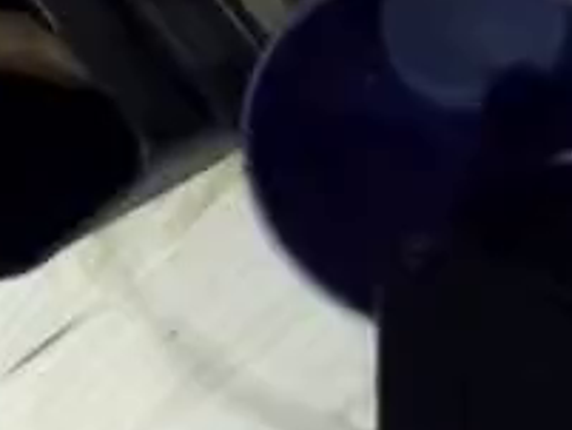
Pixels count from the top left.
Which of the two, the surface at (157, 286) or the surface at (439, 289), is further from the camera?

surface at (157, 286)

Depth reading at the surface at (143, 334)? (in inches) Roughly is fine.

13

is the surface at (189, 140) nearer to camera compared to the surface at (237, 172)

Yep

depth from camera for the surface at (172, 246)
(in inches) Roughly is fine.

13

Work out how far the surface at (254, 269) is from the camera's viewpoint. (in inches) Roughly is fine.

13

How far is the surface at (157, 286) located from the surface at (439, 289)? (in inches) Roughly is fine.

8

